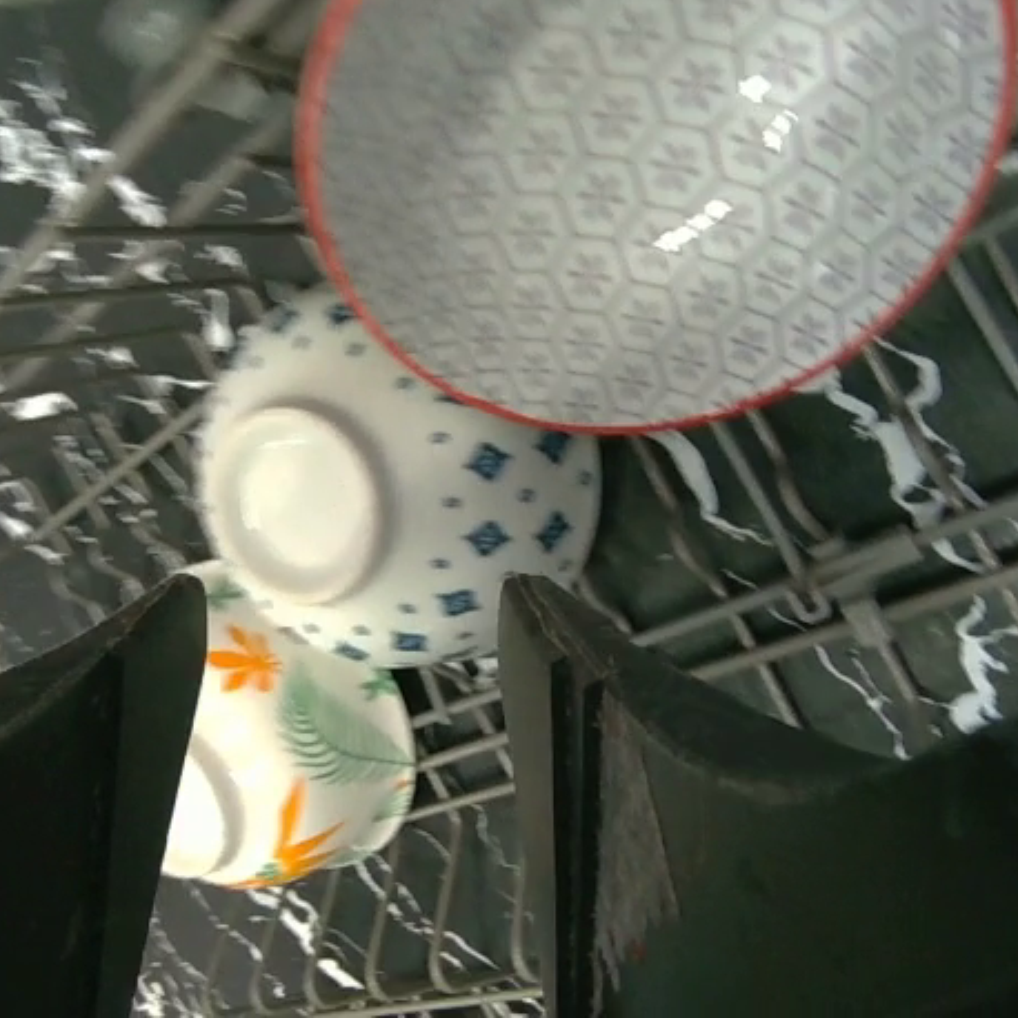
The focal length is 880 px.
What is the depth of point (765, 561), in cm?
22.3
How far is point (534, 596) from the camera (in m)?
0.130
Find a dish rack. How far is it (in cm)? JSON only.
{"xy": [34, 427], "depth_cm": 35.6}
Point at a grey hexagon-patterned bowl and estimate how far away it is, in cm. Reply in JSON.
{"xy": [623, 190], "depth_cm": 19.8}
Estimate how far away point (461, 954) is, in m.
0.312
